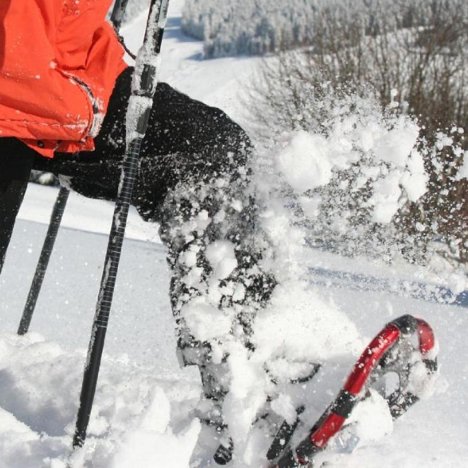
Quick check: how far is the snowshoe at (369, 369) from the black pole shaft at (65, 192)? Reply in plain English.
distance from the snowshoe at (369, 369) to the black pole shaft at (65, 192) is roughly 95 centimeters
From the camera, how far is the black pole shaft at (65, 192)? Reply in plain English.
The camera sees the black pole shaft at (65, 192) at a depth of 215 centimeters.
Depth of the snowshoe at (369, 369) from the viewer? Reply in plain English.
The distance from the camera to the snowshoe at (369, 369) is 140 centimeters.
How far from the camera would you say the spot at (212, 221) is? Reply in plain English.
The z-distance from the camera to the spot at (212, 221) is 162 centimeters.
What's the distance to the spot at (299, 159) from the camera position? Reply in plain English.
From the lens, the spot at (299, 159) is about 163 centimeters away.
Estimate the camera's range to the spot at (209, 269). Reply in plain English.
Looking through the camera, the spot at (209, 269) is about 161 centimeters away.
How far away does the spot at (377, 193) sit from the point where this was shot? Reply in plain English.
From the viewpoint of this photo, the spot at (377, 193) is 173 centimeters away.
